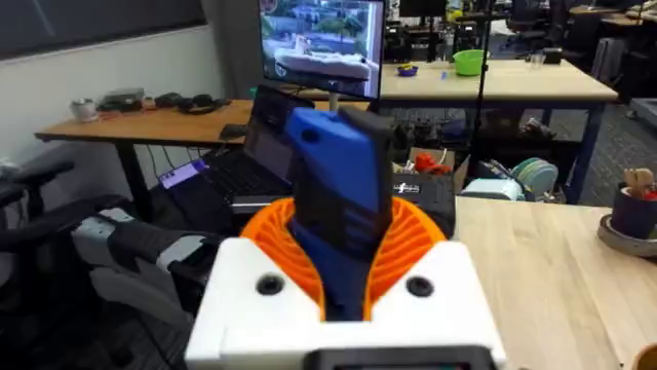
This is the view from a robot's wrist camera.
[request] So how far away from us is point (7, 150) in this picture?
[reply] Around 1.85 metres.
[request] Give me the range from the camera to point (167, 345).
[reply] Around 1.62 metres.
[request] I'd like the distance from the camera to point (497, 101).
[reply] Around 2.04 metres.
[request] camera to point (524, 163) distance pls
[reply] Around 1.10 metres.
